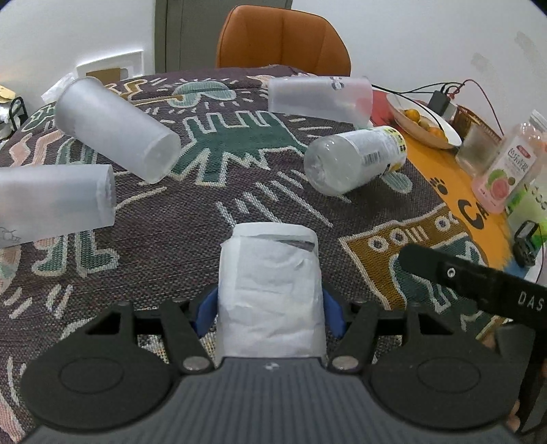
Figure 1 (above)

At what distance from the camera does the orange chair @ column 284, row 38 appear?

654 mm

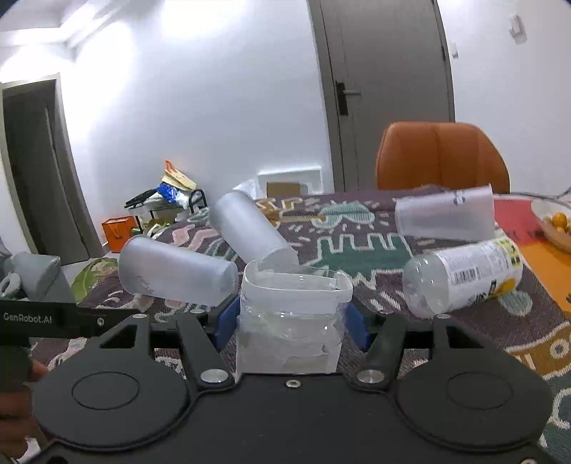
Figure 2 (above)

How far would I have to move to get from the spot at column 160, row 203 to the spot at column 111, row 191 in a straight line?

795 mm

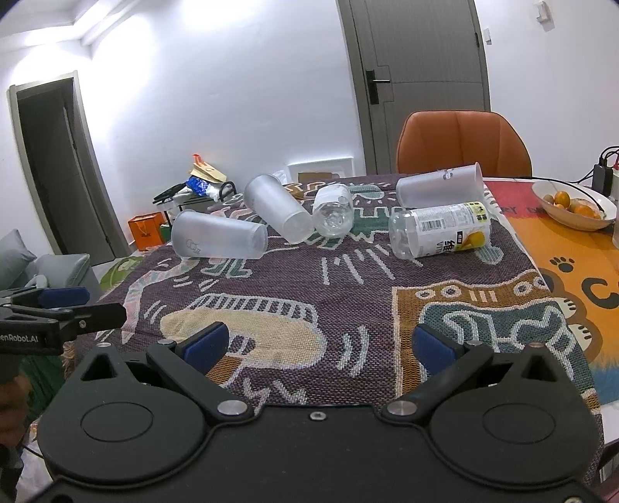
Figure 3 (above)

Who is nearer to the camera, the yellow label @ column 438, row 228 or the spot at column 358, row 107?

The yellow label @ column 438, row 228

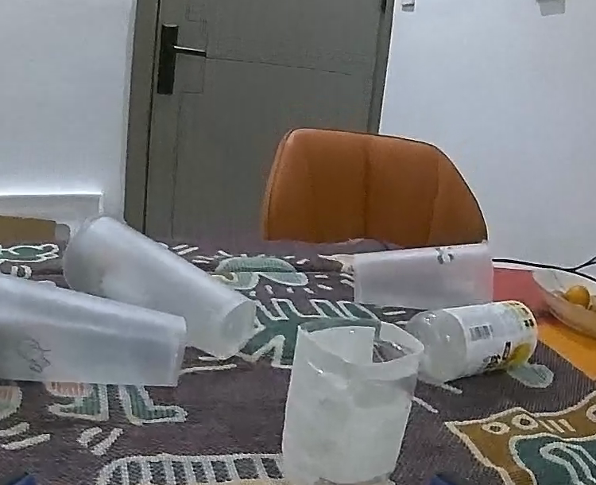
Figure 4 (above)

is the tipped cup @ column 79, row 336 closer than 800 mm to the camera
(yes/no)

Yes

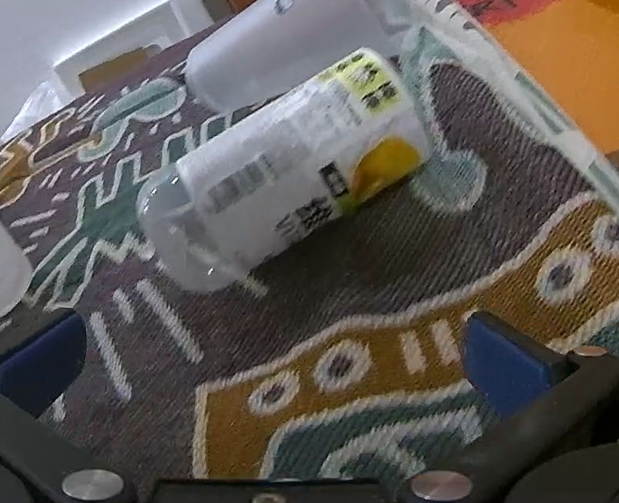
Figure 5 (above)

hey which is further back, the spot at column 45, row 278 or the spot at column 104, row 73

The spot at column 104, row 73

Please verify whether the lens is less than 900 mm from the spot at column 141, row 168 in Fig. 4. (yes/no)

No

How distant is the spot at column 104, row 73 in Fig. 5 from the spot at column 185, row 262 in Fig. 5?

1670 mm

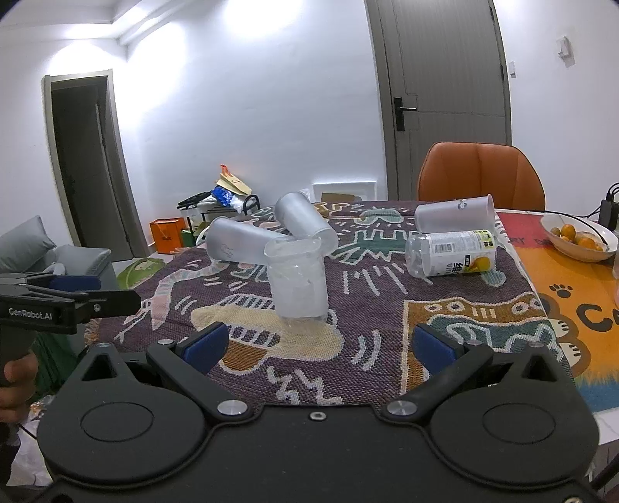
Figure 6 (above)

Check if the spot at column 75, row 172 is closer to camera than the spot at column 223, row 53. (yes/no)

No

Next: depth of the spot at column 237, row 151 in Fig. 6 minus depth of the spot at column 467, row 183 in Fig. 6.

1211 mm

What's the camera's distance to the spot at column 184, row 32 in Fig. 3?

1488 mm

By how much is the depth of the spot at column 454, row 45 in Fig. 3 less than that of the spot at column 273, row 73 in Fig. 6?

466 mm

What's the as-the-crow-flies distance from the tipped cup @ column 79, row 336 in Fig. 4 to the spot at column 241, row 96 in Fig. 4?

1635 mm

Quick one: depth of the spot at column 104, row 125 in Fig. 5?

498 mm

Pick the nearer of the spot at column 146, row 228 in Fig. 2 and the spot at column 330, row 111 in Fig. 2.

The spot at column 330, row 111 in Fig. 2

